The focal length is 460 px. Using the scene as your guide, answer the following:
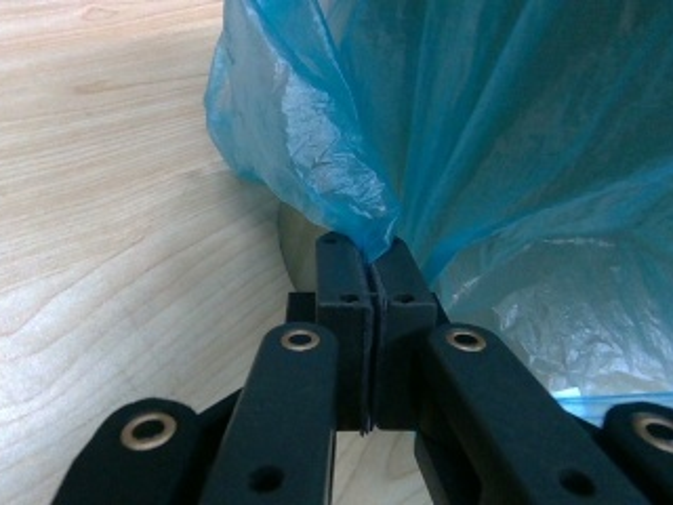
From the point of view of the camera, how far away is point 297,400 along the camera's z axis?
0.06 metres

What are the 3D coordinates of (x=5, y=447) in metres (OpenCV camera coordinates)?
(-0.101, 0.060, 0.132)

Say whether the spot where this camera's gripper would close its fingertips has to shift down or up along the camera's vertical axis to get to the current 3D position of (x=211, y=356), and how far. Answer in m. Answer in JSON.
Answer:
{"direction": "down", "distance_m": 0.033}

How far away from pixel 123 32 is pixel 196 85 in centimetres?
5.5

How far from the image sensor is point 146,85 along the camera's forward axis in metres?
0.23

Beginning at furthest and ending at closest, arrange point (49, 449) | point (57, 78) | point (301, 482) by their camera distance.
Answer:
1. point (57, 78)
2. point (49, 449)
3. point (301, 482)

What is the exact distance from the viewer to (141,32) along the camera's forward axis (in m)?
0.26

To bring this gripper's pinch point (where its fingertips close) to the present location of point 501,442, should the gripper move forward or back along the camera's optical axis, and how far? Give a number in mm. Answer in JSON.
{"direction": "back", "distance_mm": 59}

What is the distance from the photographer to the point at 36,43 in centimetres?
22.5

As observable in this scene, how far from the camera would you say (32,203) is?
6.98 inches

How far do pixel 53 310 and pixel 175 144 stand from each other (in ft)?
0.32

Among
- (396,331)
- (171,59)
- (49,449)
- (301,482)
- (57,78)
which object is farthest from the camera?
(171,59)

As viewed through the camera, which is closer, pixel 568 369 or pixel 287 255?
pixel 287 255

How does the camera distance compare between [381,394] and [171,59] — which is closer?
[381,394]

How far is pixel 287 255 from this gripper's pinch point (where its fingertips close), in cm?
9.2

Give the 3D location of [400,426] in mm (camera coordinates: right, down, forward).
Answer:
(12, 32, 86)

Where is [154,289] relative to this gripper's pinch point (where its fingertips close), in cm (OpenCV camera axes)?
(-7.6, 0.8, 6.2)

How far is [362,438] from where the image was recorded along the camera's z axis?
17.1 centimetres

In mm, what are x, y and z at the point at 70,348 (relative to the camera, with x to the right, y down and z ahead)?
(-93, 34, 153)

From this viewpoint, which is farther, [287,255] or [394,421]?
[287,255]

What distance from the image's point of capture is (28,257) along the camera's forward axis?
16.5 centimetres

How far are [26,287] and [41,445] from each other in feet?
0.19

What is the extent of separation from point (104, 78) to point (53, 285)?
121mm

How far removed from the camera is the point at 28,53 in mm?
219

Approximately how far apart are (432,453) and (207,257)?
13.9 centimetres

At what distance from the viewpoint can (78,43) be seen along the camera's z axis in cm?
23.4

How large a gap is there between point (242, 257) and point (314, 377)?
13.8 centimetres
